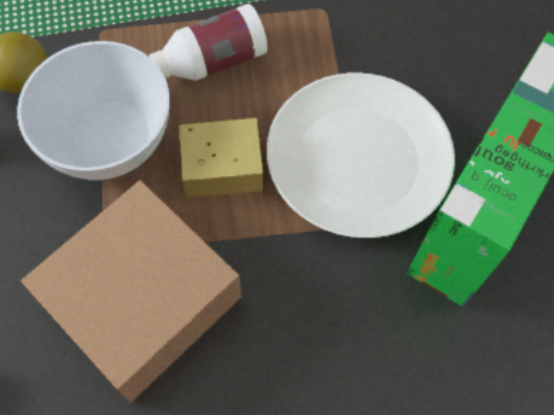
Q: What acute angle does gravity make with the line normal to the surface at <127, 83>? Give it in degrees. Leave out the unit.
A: 62
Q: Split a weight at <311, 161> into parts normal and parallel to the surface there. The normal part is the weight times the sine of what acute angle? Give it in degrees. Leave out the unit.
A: 90
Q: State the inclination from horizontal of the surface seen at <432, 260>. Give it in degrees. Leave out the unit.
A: 90
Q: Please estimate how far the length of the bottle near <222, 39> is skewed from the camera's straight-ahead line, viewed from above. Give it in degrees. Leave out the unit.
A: 63
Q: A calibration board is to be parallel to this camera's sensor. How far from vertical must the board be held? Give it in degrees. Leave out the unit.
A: 66
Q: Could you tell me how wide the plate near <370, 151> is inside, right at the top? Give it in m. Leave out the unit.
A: 0.19
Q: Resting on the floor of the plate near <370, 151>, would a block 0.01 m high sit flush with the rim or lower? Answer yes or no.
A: yes
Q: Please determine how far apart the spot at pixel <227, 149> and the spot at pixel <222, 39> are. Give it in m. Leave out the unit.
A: 0.13
